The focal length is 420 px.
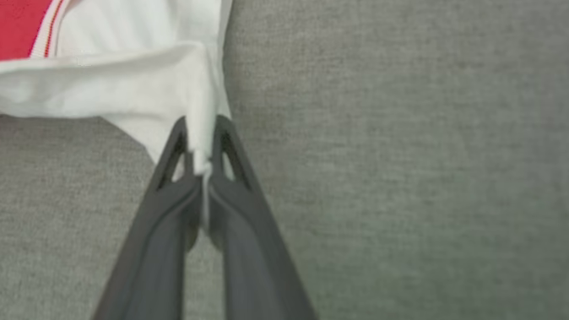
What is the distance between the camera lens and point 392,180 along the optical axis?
0.138 m

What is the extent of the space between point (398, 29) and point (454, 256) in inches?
2.91

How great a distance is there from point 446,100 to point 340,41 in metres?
0.039

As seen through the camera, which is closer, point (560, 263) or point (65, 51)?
point (560, 263)

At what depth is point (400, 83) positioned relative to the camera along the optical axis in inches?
5.64

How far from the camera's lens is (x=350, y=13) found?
0.151m

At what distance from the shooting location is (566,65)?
0.140 m

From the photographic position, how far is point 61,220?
0.476 feet

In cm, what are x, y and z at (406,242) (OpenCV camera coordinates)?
(3.5, 2.4, 13.4)

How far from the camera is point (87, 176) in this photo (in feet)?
0.482

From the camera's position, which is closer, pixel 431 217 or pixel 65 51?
pixel 431 217

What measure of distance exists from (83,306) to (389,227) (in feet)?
0.345

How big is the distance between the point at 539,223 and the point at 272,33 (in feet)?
0.327

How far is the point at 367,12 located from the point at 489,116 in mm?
52

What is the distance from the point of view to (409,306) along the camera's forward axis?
0.131 meters

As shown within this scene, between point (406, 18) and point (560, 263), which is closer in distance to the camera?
point (560, 263)

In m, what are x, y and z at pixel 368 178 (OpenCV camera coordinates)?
(0.025, 0.005, 0.138)

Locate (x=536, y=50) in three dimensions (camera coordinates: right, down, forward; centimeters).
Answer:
(7.8, -3.5, 14.2)

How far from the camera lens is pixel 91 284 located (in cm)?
14.0

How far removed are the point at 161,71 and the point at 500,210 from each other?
11.2 cm

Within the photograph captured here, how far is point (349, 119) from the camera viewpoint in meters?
0.142
